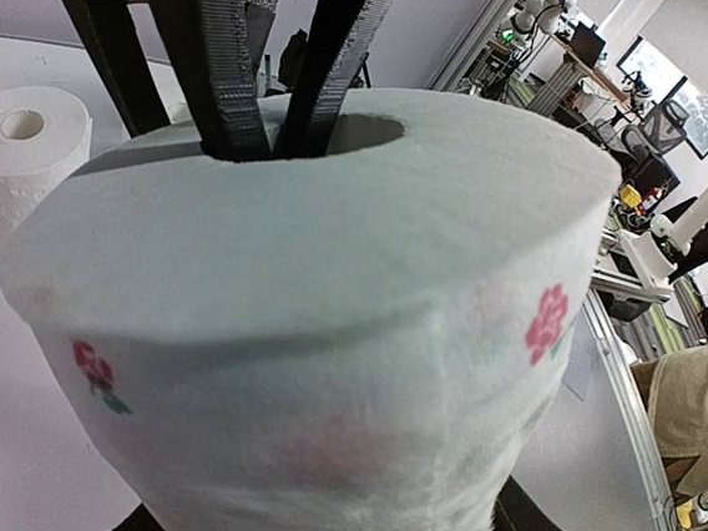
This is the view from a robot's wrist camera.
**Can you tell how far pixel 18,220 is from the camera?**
24.4 cm.

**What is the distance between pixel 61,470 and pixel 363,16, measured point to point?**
30.9 cm.

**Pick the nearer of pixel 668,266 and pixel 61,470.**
Pixel 61,470.

